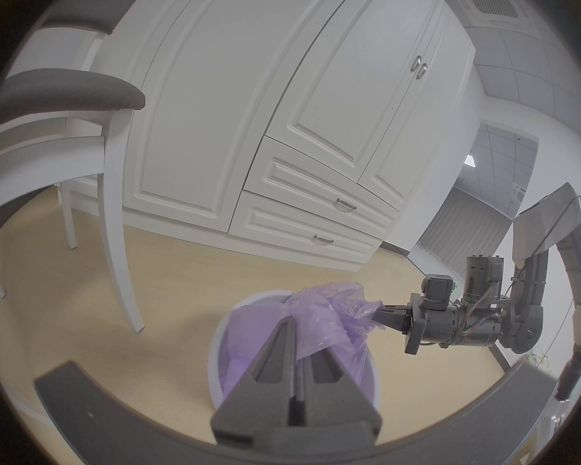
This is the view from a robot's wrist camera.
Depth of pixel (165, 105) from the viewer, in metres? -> Around 0.317 m
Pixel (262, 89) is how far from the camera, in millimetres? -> Around 370 mm
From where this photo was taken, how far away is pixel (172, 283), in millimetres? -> Around 401 mm
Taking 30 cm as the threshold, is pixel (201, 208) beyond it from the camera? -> Yes
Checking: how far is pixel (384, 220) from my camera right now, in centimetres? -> Around 76.9 cm
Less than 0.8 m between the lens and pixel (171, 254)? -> Yes
